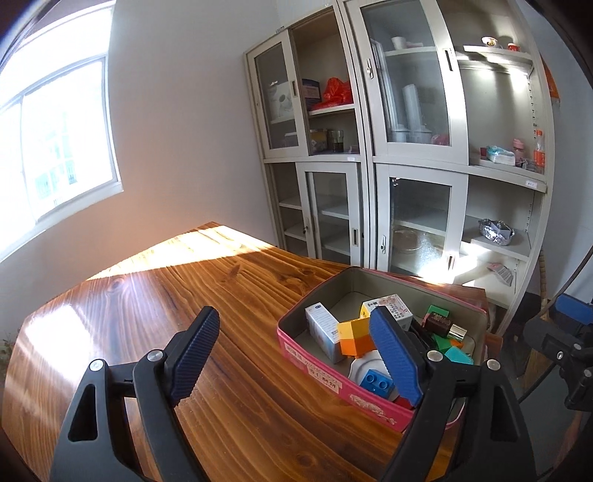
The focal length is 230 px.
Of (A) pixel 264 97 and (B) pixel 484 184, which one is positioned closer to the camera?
(B) pixel 484 184

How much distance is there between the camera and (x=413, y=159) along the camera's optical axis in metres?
0.79

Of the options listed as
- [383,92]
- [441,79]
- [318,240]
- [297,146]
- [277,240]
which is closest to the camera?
[441,79]

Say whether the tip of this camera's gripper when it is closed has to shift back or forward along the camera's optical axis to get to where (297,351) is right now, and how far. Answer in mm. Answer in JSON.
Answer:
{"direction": "forward", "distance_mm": 110}

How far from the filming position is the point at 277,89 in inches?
49.85

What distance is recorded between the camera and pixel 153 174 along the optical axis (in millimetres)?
1097

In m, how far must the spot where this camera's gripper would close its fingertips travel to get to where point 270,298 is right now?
0.29

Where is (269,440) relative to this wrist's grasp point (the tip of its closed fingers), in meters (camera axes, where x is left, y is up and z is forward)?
(0.025, -0.173, 0.050)

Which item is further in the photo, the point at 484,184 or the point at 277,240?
the point at 277,240

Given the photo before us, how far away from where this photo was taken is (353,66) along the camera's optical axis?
0.75 meters

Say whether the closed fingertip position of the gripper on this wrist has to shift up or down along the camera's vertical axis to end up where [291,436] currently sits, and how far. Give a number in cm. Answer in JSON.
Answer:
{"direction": "down", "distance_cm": 16.8}

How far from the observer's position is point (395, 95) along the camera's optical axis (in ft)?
2.42

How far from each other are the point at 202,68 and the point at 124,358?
159.5 cm

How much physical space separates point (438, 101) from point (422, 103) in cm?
7.5

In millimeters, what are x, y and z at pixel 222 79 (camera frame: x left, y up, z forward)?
(473, 1130, 1169)

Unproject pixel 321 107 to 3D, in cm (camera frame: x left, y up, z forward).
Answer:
(-15.8, 78.2, 109.7)

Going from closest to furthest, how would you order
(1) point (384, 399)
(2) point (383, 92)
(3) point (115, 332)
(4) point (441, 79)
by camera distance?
1. (1) point (384, 399)
2. (3) point (115, 332)
3. (4) point (441, 79)
4. (2) point (383, 92)

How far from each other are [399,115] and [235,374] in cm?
103.4

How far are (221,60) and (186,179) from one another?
0.89 meters

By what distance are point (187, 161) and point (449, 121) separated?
1364mm

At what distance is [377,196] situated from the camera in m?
1.01

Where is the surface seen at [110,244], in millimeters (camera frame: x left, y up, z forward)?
(1049, 17, 1006)

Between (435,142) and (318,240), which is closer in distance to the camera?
(435,142)

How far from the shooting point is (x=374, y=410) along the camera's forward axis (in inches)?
6.91

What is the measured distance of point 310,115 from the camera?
115.0cm

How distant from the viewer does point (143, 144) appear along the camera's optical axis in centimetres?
100.4

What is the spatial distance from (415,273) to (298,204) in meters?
0.94
